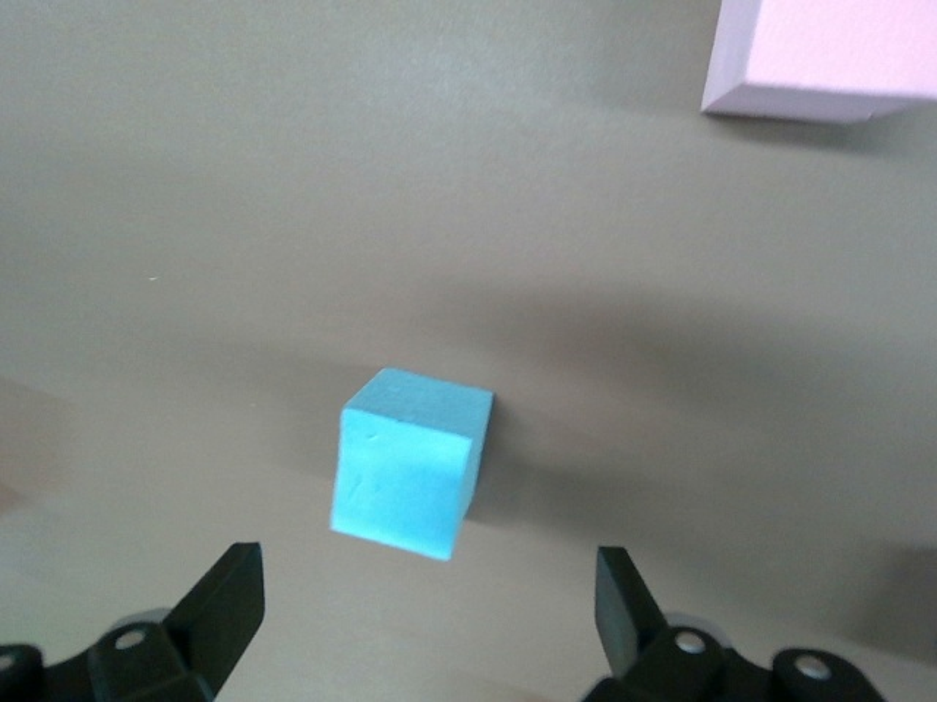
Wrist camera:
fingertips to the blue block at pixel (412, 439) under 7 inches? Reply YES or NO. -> YES
